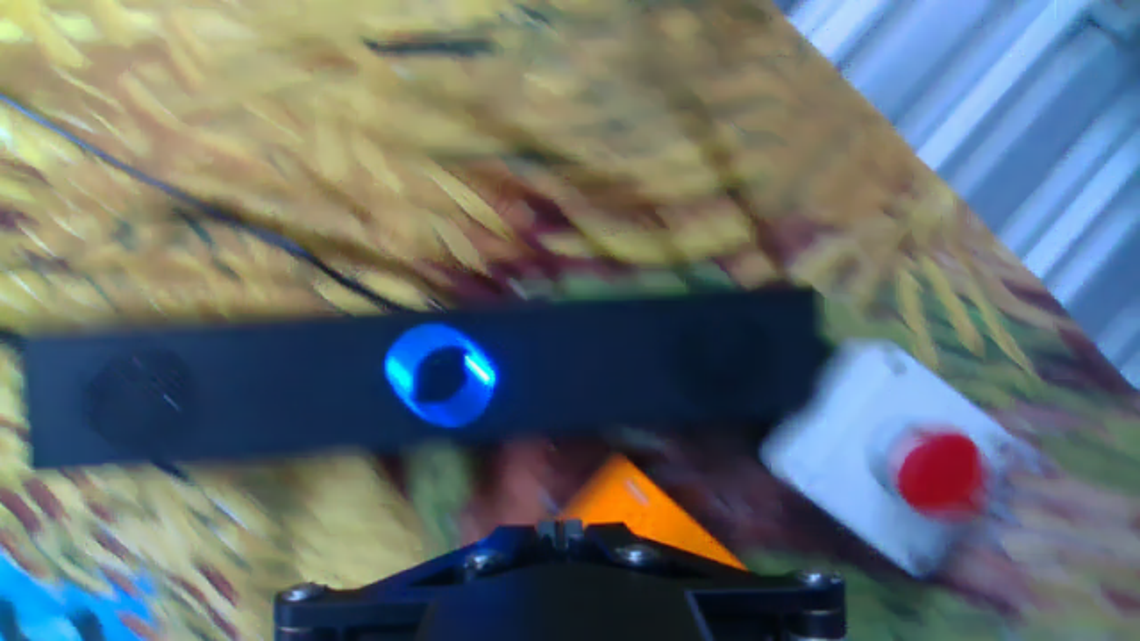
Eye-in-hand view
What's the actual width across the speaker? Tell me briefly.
From the image, the width of the speaker is estimated at 5.0 cm.

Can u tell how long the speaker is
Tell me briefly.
The true length of the speaker, not its pixel size, is 32.3 cm.

